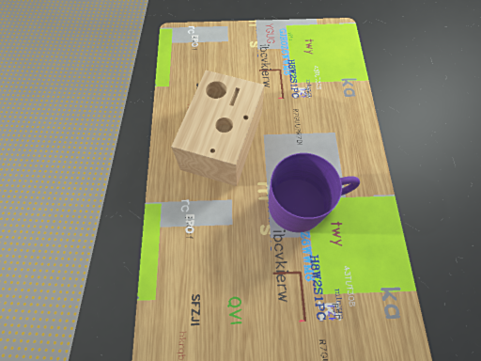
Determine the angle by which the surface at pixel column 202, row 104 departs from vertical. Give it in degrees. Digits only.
90
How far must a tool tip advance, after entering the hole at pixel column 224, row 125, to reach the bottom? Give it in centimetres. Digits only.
1.9
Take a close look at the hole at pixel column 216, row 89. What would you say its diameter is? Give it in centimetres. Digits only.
3.1
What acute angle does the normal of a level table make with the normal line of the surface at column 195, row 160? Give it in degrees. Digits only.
90
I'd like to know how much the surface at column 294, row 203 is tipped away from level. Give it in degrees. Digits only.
0
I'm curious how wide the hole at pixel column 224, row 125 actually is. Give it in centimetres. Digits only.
2.4
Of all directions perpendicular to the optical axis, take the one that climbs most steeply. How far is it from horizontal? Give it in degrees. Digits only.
23
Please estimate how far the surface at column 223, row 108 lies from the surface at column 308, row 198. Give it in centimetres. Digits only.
17.8
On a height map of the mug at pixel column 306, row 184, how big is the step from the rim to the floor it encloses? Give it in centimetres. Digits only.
7.7
